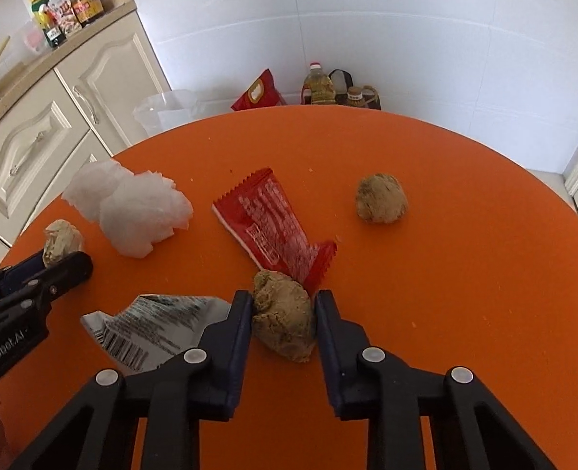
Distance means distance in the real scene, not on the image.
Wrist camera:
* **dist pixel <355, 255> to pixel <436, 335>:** 5.5 cm
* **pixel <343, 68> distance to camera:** 86.2 cm
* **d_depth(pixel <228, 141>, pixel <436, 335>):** 9.5 cm
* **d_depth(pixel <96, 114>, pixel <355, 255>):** 53.7 cm
